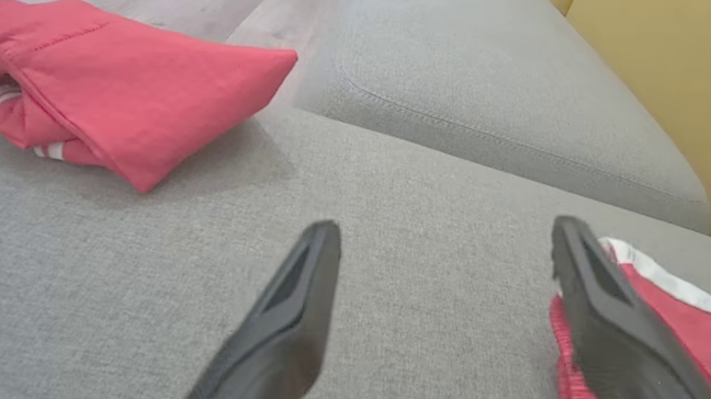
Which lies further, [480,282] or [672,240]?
[672,240]

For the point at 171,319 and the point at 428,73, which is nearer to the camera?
the point at 171,319

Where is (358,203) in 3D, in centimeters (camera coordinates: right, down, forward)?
(0.3, 0.2, 33.8)

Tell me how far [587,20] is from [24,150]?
139.0cm

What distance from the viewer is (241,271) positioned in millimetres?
269

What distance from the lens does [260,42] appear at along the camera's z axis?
147.7 centimetres

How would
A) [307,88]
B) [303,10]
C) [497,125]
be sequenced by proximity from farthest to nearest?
1. [303,10]
2. [307,88]
3. [497,125]

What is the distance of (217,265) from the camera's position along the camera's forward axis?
269 millimetres

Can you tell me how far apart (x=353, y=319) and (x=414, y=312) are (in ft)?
0.107

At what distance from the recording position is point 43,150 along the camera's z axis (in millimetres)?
302

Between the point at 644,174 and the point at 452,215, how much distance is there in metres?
0.415

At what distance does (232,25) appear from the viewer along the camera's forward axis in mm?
1522

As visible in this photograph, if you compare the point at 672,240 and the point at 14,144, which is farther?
the point at 672,240

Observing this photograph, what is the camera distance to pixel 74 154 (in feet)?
0.971

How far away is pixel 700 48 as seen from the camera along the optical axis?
84.5cm

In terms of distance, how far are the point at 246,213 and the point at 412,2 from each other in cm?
67.8

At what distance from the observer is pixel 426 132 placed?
0.601 meters

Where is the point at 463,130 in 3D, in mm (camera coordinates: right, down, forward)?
(124, -79, 605)

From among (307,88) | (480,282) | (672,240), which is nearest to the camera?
(480,282)

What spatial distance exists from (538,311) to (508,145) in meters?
0.348

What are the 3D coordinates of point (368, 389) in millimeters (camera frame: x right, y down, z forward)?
(6, 81, 231)

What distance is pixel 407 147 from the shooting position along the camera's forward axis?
0.453 m

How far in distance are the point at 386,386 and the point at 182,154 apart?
164 millimetres
